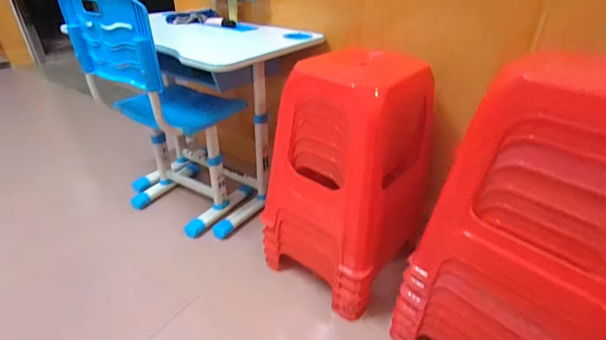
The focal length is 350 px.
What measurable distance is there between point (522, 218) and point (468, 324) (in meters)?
0.265

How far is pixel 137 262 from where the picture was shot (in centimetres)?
115.1

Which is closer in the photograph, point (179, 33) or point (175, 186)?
point (179, 33)

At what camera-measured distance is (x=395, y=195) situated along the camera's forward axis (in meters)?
0.968

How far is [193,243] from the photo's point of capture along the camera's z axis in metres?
1.223

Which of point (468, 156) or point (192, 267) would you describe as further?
point (192, 267)

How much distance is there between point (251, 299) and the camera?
3.471ft

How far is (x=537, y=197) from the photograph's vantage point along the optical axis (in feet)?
1.952

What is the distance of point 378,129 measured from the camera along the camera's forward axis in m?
0.775

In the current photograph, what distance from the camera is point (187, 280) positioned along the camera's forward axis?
1.073 metres

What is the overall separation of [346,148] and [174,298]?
2.226 feet

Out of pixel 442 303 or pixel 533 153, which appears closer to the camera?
pixel 533 153

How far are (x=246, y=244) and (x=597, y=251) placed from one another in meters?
0.930

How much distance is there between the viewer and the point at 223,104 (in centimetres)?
111.3

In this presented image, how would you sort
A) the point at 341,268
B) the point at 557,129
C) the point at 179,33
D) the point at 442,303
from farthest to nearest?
the point at 179,33 → the point at 341,268 → the point at 442,303 → the point at 557,129

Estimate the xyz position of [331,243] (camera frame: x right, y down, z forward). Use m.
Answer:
(0.072, 0.187, 0.888)

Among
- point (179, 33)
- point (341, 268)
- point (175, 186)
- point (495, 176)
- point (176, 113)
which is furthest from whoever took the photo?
point (175, 186)

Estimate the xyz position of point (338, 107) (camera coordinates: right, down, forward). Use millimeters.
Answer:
(77, -137, 763)

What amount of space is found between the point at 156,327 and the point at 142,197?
1.886 ft

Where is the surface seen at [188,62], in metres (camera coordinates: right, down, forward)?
(-0.286, -0.270, 0.874)

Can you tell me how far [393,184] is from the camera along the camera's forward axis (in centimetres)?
96.6

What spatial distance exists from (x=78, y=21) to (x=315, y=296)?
1031 mm

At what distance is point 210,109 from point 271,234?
0.431 m
